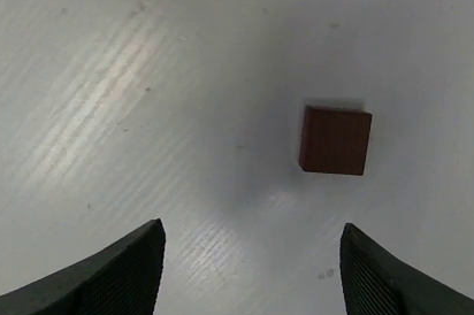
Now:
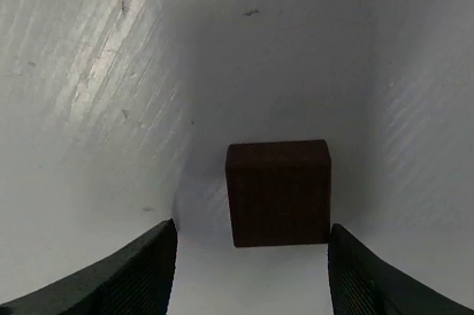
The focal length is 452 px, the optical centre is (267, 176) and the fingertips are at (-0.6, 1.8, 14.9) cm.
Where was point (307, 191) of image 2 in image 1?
[357, 134]
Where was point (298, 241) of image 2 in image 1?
[345, 171]
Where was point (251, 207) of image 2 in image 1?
[321, 141]
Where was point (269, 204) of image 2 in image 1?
[333, 139]
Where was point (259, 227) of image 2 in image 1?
[322, 153]
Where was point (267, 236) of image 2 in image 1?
[326, 161]
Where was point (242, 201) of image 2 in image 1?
[313, 133]
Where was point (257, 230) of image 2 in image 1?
[320, 156]
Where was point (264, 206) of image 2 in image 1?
[329, 141]
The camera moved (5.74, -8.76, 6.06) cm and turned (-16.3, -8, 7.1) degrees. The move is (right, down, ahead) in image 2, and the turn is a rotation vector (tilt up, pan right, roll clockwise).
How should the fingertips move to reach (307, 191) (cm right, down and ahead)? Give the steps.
In image 1: (357, 134)
Lens distortion: small
Without the rotation = (357, 134) rotated by (16.3, 8, -7.1) degrees = (420, -24)
Parallax in y = -24 - 191 = -215 px
Pixels from centre = -24 - 176 = -200 px
Depth = (focal length * move down - pixels from centre * move ahead) / parallax = (452 * (-8.76) - (-200) * 6.06) / (-215) = (-3959.52 - (-1212)) / (-215) = -2747.52 / (-215) = 12.8 cm
Right of the camera = (x - centre x) * depth / focal length = (307 - 267) * 12.8 / 452 = 1.1 cm
Down from the camera = (y - centre y) * depth / focal length = (191 - 176) * 12.8 / 452 = 0.4 cm
Offset = (right, down, depth) - fingertips = (1.1, 0.4, 12.8) - (-0.6, 1.8, 14.9) = (1.7, -1.4, -2.1) cm
Is that point where the fingertips would close? no
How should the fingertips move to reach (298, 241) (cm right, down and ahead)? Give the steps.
In image 1: (345, 171)
Lens distortion: small
Without the rotation = (345, 171) rotated by (16.3, 8, -7.1) degrees = (408, 21)
Parallax in y = 21 - 241 = -220 px
Pixels from centre = 21 - 176 = -155 px
Depth = (focal length * move down - pixels from centre * move ahead) / parallax = (452 * (-8.76) - (-155) * 6.06) / (-220) = (-3959.52 - (-939.3)) / (-220) = -3020.22 / (-220) = 13.7 cm
Right of the camera = (x - centre x) * depth / focal length = (298 - 267) * 13.7 / 452 = 0.9 cm
Down from the camera = (y - centre y) * depth / focal length = (241 - 176) * 13.7 / 452 = 2.0 cm
Offset = (right, down, depth) - fingertips = (0.9, 2.0, 13.7) - (-0.6, 1.8, 14.9) = (1.5, 0.2, -1.2) cm
Is that point where the fingertips would close? yes
